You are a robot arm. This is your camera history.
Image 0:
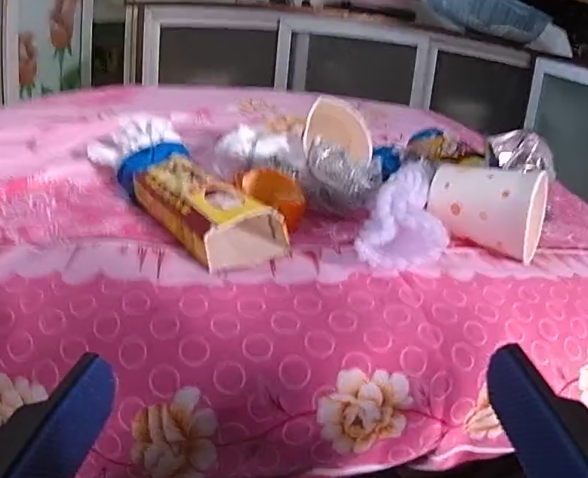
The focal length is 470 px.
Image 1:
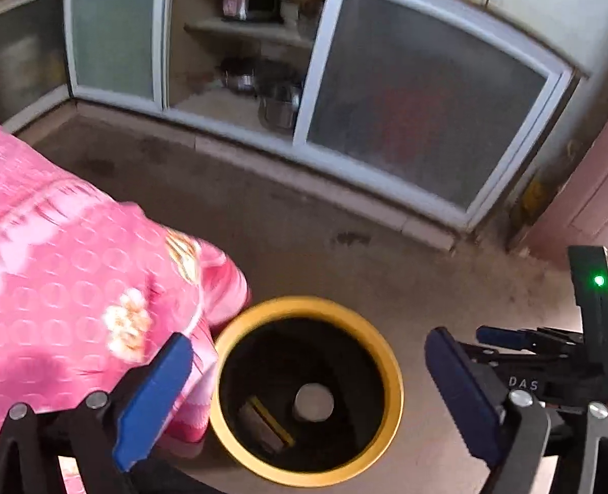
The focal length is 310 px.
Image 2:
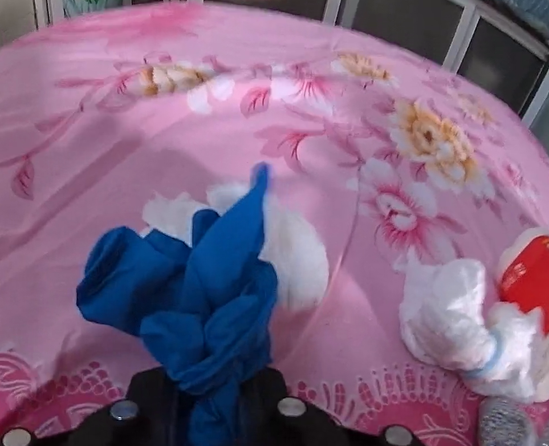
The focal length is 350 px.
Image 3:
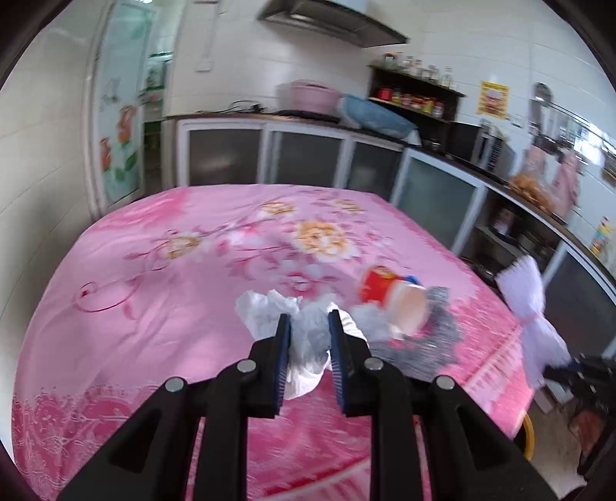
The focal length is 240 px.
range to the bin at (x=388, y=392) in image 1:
411 mm
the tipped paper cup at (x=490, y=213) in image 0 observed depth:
313 mm
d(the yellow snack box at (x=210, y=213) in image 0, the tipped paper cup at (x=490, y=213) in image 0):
195 mm
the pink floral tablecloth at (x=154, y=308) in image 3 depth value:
234 mm
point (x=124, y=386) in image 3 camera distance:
148 mm
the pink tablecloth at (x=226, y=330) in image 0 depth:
216 mm
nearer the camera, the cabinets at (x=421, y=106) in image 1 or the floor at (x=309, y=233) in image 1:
the cabinets
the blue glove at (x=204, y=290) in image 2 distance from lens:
91 mm
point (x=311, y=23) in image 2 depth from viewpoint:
483 mm
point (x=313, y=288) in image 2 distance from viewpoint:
128 mm
